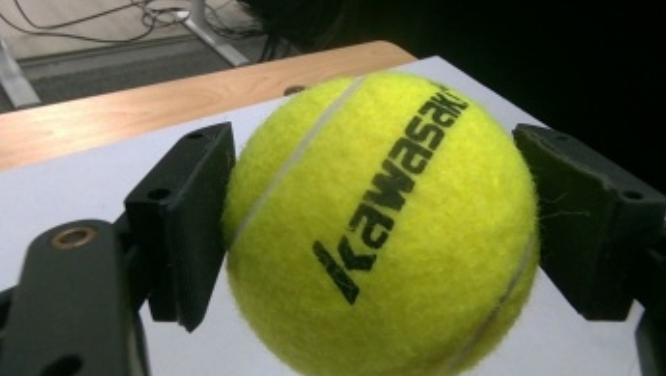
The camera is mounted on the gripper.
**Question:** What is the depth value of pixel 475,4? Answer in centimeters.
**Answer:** 123.3

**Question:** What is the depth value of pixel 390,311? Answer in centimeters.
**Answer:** 7.5

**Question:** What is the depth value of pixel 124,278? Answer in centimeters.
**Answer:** 6.6

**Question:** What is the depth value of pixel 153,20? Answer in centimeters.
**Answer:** 203.9

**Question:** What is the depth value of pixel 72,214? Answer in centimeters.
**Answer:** 29.6

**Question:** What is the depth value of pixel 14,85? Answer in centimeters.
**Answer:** 139.1

